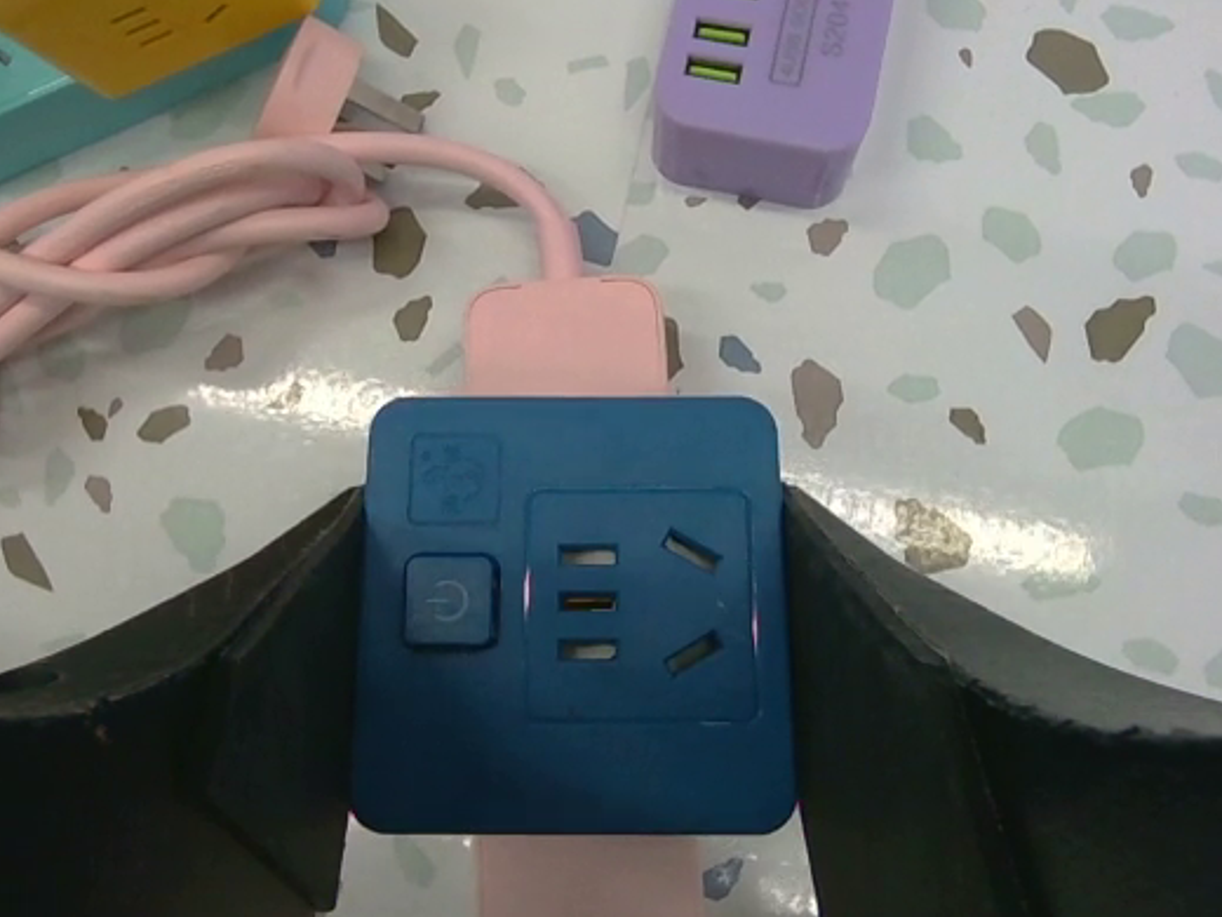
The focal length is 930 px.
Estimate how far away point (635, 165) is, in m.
0.236
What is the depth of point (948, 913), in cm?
7.5
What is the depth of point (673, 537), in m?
0.126
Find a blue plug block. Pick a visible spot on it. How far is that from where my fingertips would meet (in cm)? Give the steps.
Where the fingertips would meet: at (573, 511), depth ~ 14.9 cm
Blue plug block: at (576, 626), depth ~ 12.3 cm
Forward = object depth - fingertip depth = 12.3 - 14.9 = -2.6 cm
Right of the fingertips ~ 0.1 cm
Down from the fingertips ~ 1.2 cm
Straight-line distance = sqrt(forward**2 + right**2 + down**2) = sqrt((-2.6)**2 + 0.1**2 + 1.2**2) = 2.9 cm
